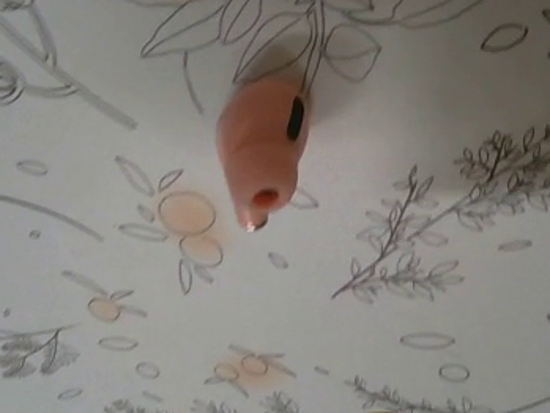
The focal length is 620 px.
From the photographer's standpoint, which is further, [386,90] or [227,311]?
[227,311]

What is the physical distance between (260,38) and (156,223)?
0.049 meters

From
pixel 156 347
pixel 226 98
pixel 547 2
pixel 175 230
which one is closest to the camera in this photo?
pixel 547 2

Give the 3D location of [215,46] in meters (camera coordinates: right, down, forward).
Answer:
(-0.010, -0.028, 0.107)

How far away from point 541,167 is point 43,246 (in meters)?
0.111

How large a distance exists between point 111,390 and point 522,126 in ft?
0.433

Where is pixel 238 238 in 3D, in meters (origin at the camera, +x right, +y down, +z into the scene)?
(-0.008, 0.007, 0.130)

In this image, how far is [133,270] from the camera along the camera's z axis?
0.144 metres

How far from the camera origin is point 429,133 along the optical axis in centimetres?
10.6

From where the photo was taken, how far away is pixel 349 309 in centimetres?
13.5

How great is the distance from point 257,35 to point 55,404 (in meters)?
0.138

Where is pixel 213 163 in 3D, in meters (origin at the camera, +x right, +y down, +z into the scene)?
(-0.012, -0.008, 0.121)

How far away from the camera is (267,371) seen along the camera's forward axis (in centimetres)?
15.3

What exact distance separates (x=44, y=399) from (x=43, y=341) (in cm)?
2.9

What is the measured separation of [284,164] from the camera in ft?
0.323

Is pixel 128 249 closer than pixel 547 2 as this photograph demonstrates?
No

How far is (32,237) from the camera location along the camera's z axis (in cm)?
14.6

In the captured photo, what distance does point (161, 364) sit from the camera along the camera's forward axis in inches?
6.39

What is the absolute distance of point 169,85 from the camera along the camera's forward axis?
0.371 feet

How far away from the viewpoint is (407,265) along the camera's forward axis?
0.406ft

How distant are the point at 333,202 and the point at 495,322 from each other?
43 millimetres

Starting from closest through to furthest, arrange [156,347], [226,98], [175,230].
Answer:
[226,98] → [175,230] → [156,347]
